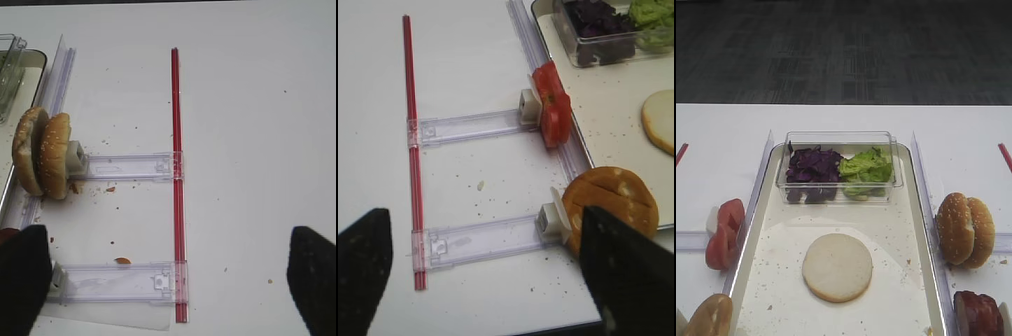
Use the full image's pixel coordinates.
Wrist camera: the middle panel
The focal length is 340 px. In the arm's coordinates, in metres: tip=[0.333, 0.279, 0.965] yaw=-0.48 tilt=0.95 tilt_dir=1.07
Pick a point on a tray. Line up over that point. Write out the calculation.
Tray: at (609, 125)
Going straight down, the gripper lands at: (479, 318)
Gap right in the picture ~ 0.153 m
Gap up in the picture ~ 0.202 m
Picture right, in the arm's axes = (cos(yaw), sin(yaw)) = (cos(-0.48), sin(-0.48)) = (0.887, -0.462)
Picture up, in the arm's axes = (-sin(yaw), cos(yaw)) = (0.462, 0.887)
Move = gap right * picture right + gap up * picture up = 0.153 * (0.887, -0.462) + 0.202 * (0.462, 0.887) = (0.229, 0.108) m
Goal = tip + move = (0.333, 0.279) + (0.229, 0.108) = (0.562, 0.387) m
Distance to move = sqrt(0.229**2 + 0.108**2) = 0.253 m
Already lined up (within 0.02 m)? 0.253 >= 0.02, so no
